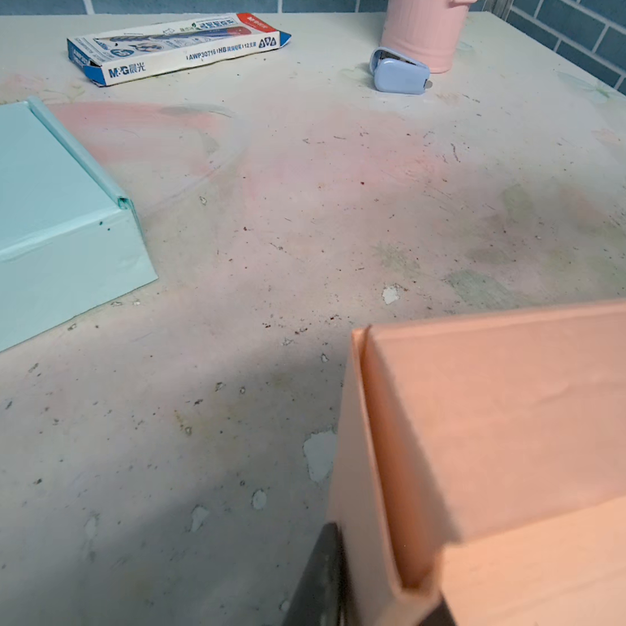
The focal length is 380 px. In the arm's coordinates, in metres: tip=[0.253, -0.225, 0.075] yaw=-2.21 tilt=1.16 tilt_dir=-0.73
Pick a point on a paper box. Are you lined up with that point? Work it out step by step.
Paper box: pixel (545, 440)
Going straight down, the gripper lands at: (360, 538)
Error right in the image ≈ 0.019 m
Error up in the image ≈ 0.004 m
Image right, in the arm's axes = (cos(yaw), sin(yaw)) = (cos(-2.21), sin(-2.21)) = (-0.597, -0.803)
Image up, in the arm's axes = (-sin(yaw), cos(yaw)) = (0.803, -0.597)
Move = error right · image right + error up · image up = 0.019 · (-0.597, -0.803) + 0.004 · (0.803, -0.597) = (-0.008, -0.018) m
Goal = tip + move = (0.253, -0.225) + (-0.008, -0.018) = (0.245, -0.243) m
Length of the move = √((-0.008)² + (-0.018)²) = 0.01970 m
Lined up (within 0.02 m)? 0.01970 < 0.02, so yes
